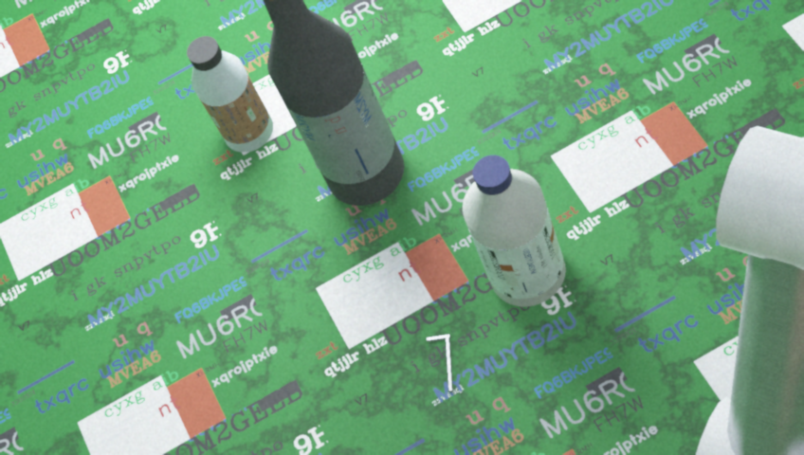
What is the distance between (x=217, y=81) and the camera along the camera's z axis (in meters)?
1.489

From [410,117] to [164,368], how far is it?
33.2 cm

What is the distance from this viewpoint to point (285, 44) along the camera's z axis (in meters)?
1.333

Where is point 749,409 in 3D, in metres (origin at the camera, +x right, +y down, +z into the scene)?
(0.230, 0.121, 1.076)

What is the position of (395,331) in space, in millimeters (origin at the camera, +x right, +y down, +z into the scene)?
(-5, 92, 1439)

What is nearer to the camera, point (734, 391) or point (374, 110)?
point (734, 391)

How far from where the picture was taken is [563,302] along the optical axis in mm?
1414

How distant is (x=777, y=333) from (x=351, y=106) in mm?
494

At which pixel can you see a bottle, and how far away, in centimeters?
[228,96], 150.1 centimeters

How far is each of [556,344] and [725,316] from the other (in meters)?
0.145

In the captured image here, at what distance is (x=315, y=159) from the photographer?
1.471 metres

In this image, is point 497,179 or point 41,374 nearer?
point 497,179

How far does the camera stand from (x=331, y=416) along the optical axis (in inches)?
55.60

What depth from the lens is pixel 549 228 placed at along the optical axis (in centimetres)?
135.5

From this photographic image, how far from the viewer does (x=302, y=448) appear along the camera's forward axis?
1.403 meters

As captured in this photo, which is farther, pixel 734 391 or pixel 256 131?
pixel 256 131

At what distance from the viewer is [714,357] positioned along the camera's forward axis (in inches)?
53.35

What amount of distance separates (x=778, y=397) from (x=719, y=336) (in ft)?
1.014
